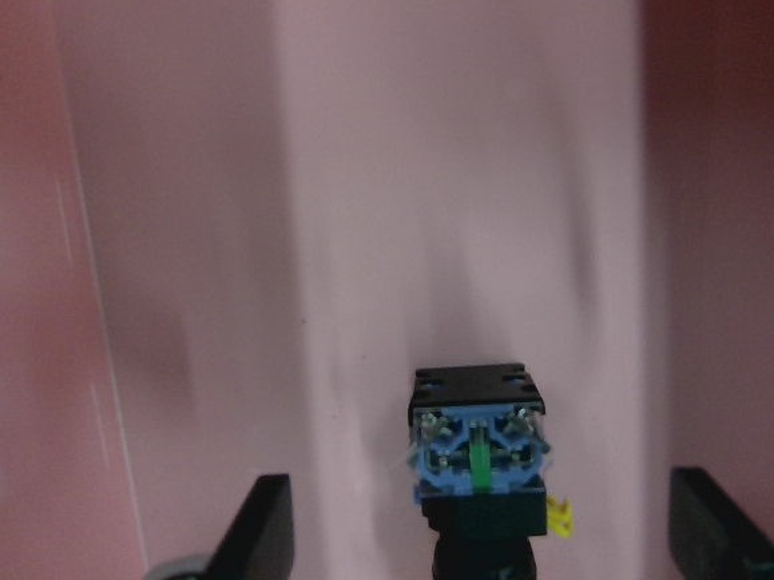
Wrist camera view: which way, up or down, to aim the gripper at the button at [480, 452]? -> up
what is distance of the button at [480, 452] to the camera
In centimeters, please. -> 15.5 cm
